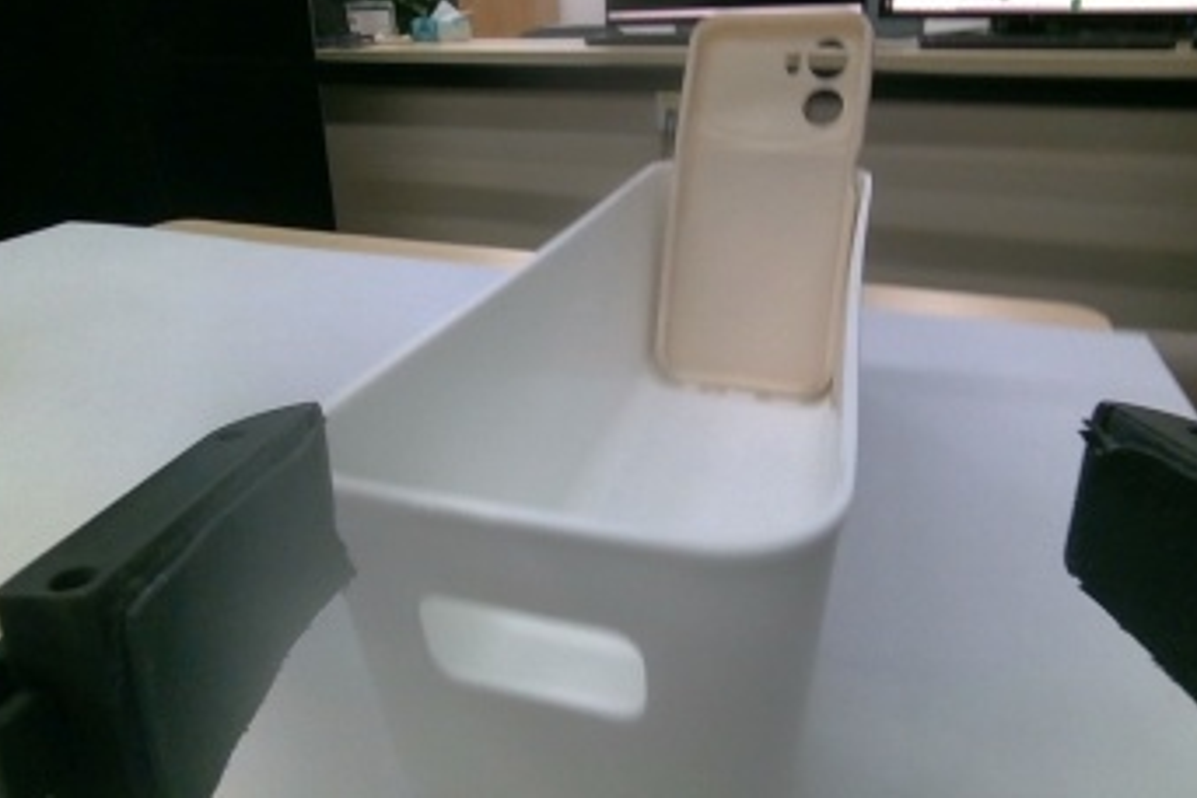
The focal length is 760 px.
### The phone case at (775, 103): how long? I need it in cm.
Around 16.8cm long.

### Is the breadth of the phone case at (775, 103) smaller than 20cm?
yes

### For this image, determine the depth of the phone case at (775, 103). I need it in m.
Close to 0.341m.

